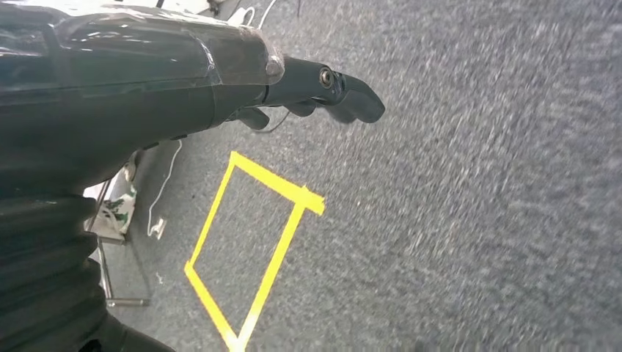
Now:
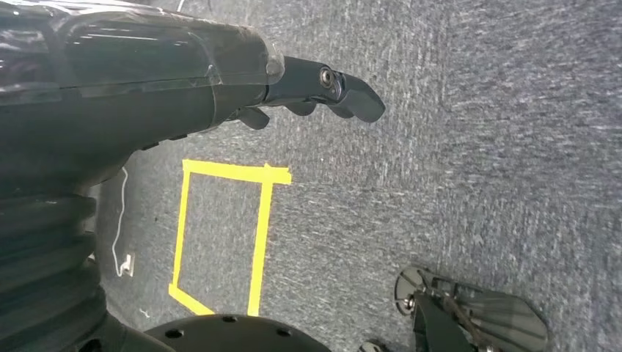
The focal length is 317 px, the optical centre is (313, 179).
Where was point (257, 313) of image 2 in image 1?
[253, 325]
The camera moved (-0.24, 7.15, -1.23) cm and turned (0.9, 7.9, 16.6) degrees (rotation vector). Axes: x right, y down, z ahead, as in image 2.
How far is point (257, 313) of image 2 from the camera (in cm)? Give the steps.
Same point in image 1: (253, 325)
Lens distortion: small
Without the rotation = (253, 325) rotated by (-0.9, -7.9, -16.6) degrees = (254, 353)
Parallax in y = 353 - 313 = 40 px
Pixels from centre = 353 - 179 = 174 px
Depth = (focal length * move down - pixels from centre * move ahead) / parallax = (317 * 7.15 - 174 * (-1.23)) / 40 = (2266.55 - (-214.02)) / 40 = 2480.57 / 40 = 62.0 cm
